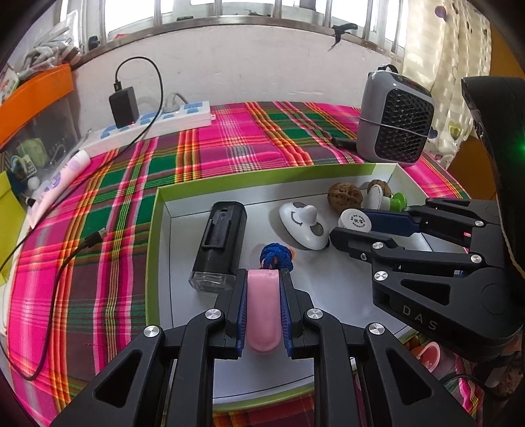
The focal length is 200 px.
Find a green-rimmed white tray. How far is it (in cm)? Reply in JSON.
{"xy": [262, 178], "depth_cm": 15.6}
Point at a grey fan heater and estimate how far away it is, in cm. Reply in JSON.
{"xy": [394, 120], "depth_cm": 18.2}
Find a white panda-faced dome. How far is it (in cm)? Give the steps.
Position in the image: (304, 224)
Opposite edges: (291, 202), (319, 250)
Apparent span = √((319 − 291)² + (250 − 202)²) = 56 px
True span ≈ 4.0 cm
Depth = focal length × true span / apparent span = 200 × 4.0 / 56 = 14.3 cm
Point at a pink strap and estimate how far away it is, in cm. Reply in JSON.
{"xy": [263, 309], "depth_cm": 9.9}
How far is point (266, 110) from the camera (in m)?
0.350
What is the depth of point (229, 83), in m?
0.388
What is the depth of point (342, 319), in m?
0.115
